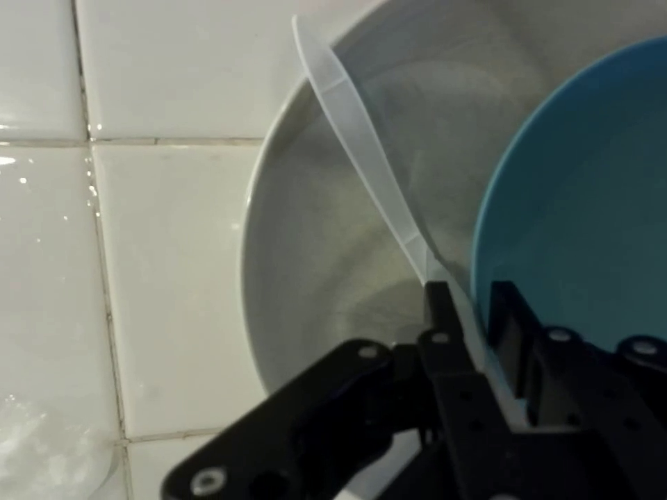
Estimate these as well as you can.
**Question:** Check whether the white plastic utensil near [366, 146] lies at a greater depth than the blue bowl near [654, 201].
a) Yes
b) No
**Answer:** b

